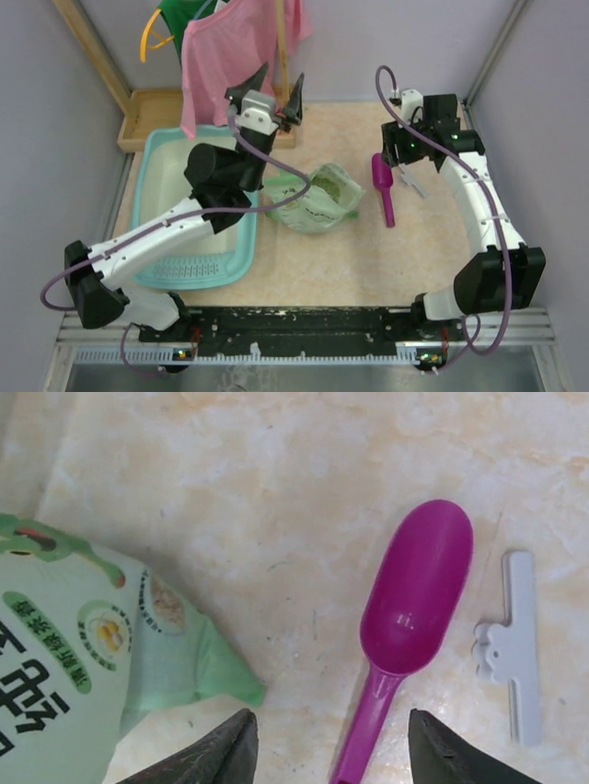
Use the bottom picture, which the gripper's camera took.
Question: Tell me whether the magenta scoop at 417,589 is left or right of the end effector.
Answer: right

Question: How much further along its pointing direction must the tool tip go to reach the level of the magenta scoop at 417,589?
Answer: ~15.9 centimetres

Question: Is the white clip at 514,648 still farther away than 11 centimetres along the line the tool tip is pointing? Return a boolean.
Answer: true

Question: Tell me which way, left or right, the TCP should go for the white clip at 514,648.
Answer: right

